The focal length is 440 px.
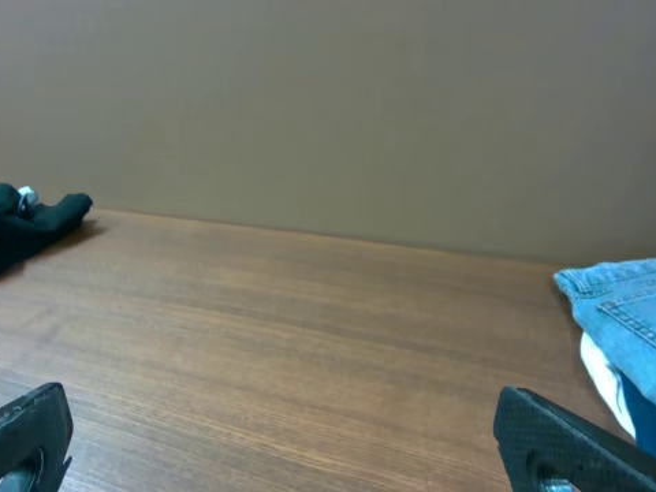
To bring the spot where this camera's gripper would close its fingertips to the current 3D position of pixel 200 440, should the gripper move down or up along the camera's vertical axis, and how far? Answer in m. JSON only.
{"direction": "down", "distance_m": 0.107}

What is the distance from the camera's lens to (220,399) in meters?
0.352

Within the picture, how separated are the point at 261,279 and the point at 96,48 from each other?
0.425 m

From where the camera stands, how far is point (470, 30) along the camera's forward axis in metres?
0.505

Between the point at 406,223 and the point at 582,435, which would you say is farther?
the point at 406,223

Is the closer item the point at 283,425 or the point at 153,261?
the point at 283,425

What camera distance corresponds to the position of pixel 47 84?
66.1cm

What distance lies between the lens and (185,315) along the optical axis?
0.460m

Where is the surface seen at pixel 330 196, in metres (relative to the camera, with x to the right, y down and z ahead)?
(0.002, -0.071, 0.634)

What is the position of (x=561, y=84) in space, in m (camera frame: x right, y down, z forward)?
(0.258, -0.180, 0.510)

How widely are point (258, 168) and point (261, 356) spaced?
321 mm

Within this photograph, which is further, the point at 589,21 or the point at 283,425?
the point at 589,21

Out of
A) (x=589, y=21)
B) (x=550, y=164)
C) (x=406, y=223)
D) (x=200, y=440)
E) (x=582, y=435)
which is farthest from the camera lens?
(x=406, y=223)

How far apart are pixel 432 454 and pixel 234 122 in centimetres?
48.6

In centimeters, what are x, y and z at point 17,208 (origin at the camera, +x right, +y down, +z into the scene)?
(-43.7, -5.3, 58.5)

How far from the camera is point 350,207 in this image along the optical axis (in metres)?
0.634

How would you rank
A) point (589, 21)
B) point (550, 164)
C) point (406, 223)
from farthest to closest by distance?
point (406, 223) → point (550, 164) → point (589, 21)

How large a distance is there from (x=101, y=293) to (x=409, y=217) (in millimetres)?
405

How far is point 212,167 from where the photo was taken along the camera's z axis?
2.158 feet

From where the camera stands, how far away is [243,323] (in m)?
0.451

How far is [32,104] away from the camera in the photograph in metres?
0.685

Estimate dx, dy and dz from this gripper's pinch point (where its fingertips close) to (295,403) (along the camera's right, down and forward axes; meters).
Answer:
(-0.018, 0.092, 0.259)

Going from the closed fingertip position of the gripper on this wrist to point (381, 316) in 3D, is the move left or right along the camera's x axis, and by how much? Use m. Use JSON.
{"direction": "right", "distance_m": 0.064}

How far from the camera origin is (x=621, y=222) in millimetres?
561

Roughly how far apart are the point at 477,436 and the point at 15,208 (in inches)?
24.79

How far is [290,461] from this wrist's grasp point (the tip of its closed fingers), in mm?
239

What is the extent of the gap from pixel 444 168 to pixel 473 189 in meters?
0.045
